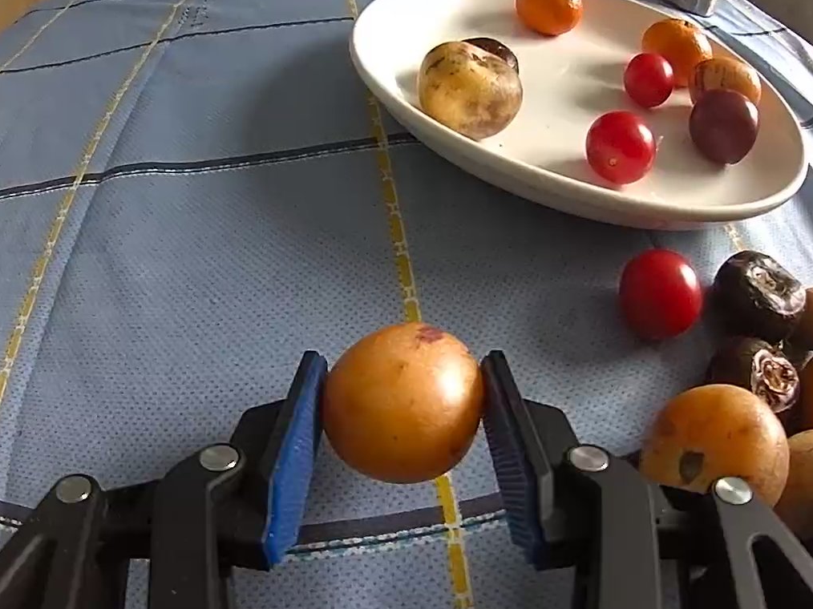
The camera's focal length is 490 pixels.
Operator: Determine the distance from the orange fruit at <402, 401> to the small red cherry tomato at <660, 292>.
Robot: The distance separating the orange fruit at <402, 401> and the small red cherry tomato at <660, 292> is roughly 10 centimeters.
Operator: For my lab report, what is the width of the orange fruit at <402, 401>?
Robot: The real-world width of the orange fruit at <402, 401> is close to 4 centimeters.
